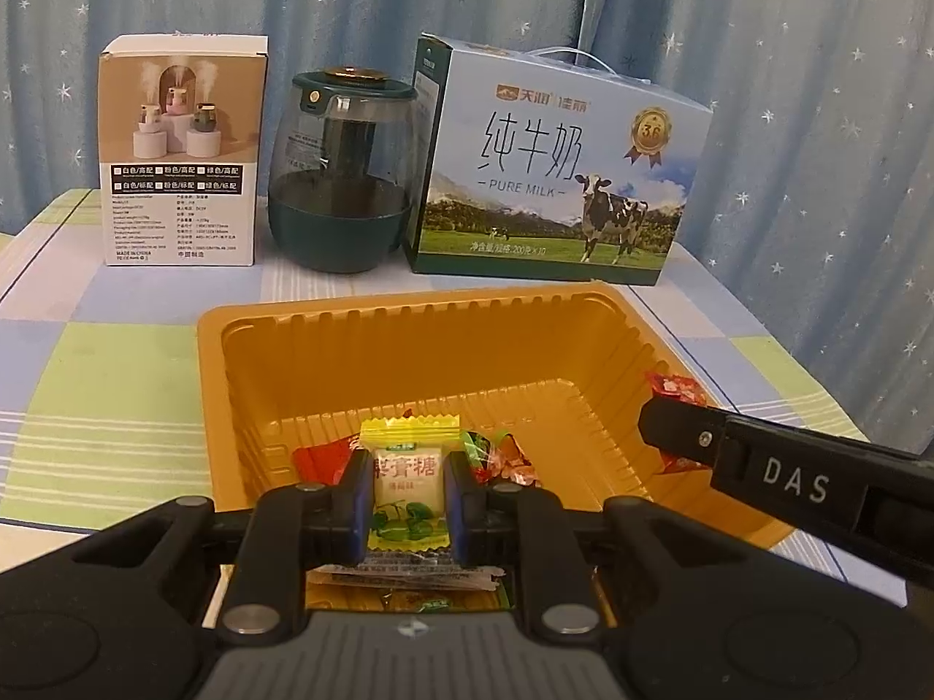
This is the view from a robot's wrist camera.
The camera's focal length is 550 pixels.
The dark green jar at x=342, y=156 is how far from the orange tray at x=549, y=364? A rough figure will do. 22 centimeters.
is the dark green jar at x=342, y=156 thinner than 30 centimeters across Yes.
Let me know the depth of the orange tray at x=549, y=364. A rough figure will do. 36 centimeters.
